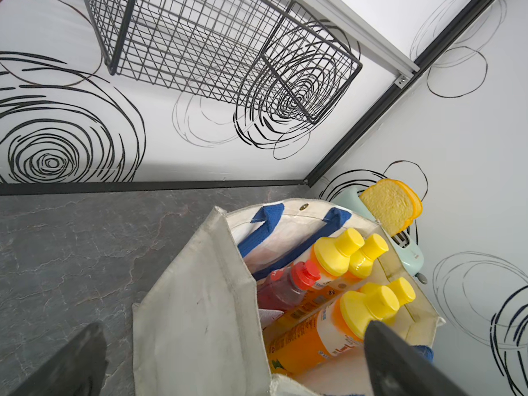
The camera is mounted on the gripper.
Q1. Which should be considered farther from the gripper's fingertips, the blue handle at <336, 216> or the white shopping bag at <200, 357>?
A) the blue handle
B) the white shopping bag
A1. A)

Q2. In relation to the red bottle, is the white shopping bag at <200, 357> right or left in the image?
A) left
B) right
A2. A)

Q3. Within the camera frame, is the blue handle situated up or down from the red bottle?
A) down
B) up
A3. B)

